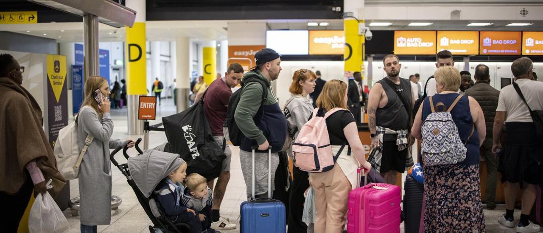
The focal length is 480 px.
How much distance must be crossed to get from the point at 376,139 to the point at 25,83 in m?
3.45

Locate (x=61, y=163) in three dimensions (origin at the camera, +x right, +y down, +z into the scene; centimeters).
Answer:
(-157, 35, 358)

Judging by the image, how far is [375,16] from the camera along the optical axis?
1218 cm

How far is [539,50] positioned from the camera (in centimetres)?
1338

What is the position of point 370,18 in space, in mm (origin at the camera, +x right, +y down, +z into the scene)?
(2538, -2505, 12203)

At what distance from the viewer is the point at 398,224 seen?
11.7 feet

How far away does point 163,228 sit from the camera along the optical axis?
11.0 feet

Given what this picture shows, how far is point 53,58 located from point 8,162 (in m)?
2.21

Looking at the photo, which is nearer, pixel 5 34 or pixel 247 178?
pixel 247 178

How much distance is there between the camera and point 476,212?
3516 millimetres

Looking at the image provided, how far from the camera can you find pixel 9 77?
3.18 m

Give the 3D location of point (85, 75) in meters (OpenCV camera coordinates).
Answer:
(-1.92, -0.42, 4.96)

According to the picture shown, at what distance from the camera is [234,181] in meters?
6.67

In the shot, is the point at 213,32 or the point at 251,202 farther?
the point at 213,32

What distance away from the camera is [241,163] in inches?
149

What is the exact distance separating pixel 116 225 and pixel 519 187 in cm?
400

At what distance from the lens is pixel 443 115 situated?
3350 mm

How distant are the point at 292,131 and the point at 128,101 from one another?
30.0ft

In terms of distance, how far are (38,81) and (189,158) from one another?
1.92 meters

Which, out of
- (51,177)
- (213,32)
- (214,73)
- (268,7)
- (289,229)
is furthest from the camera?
(214,73)

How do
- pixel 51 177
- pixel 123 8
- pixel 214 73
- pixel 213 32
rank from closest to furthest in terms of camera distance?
pixel 51 177
pixel 123 8
pixel 213 32
pixel 214 73

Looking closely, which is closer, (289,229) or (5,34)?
(289,229)

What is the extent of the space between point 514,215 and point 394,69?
199 centimetres
